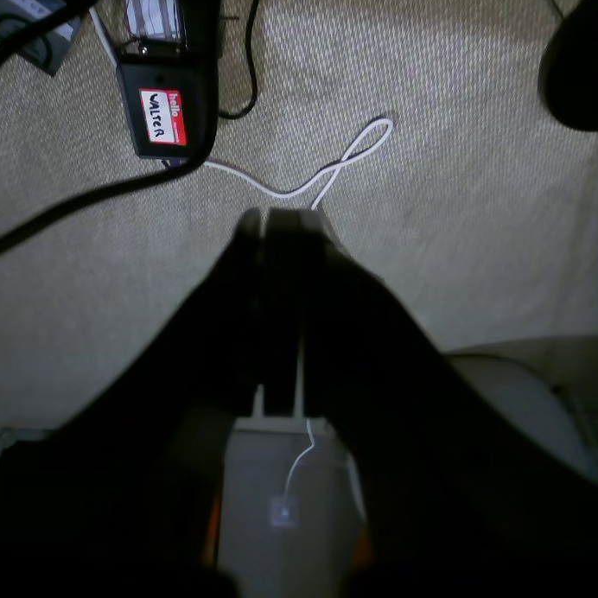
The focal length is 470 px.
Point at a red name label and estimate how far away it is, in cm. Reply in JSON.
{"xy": [165, 116], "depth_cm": 59.7}
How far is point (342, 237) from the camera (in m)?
0.895
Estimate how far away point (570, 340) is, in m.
1.201
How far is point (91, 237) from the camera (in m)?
0.887
